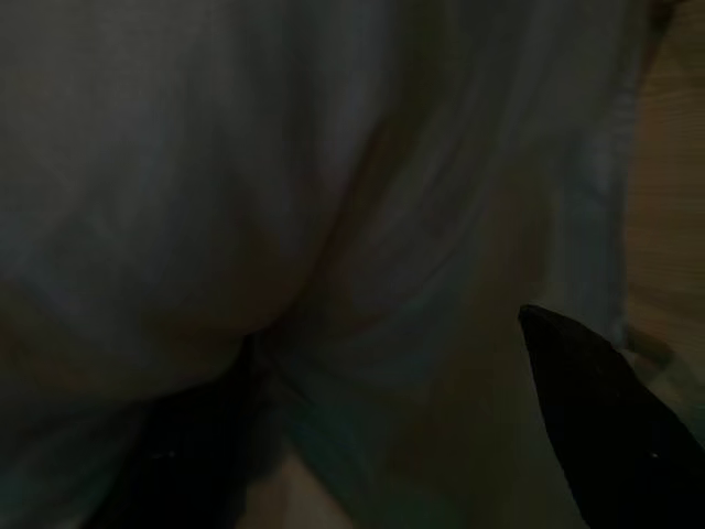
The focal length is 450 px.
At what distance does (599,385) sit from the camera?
3.09 inches

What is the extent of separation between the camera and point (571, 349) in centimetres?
8.9

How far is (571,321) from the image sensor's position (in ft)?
0.327

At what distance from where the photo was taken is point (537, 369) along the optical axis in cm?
9.4
